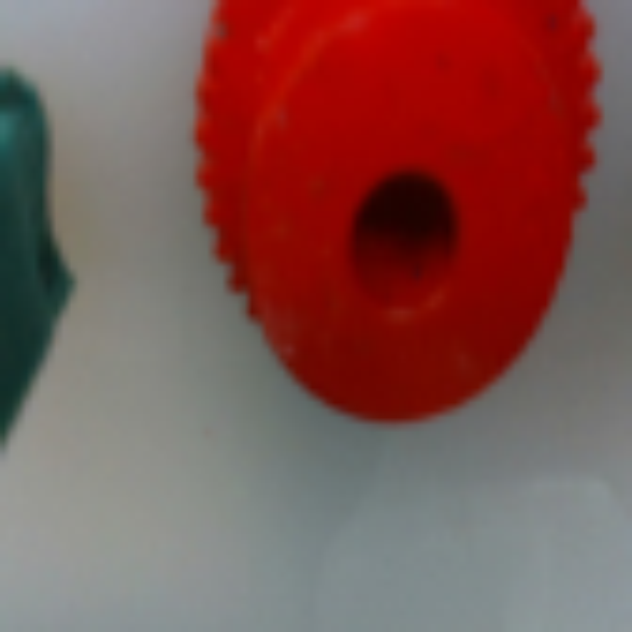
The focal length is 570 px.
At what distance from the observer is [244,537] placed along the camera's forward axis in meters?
0.277

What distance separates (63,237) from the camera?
0.223 metres

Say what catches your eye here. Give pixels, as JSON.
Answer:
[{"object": "red gear", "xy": [395, 206]}]

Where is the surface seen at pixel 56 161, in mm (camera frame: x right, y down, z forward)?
(-106, -62, 212)

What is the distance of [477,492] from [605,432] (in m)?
0.070

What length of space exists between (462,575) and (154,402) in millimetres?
182

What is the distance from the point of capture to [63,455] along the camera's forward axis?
0.257m

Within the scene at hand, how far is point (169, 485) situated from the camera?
10.42 inches

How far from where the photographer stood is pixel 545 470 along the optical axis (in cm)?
25.8

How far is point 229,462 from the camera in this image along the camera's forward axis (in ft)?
0.852

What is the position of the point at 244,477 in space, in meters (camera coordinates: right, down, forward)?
(-0.036, 0.077, 0.263)

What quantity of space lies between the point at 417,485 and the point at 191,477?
0.108m

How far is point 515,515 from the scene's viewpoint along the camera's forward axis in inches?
10.40

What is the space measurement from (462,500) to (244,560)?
11.7cm

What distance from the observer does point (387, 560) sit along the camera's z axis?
0.909ft
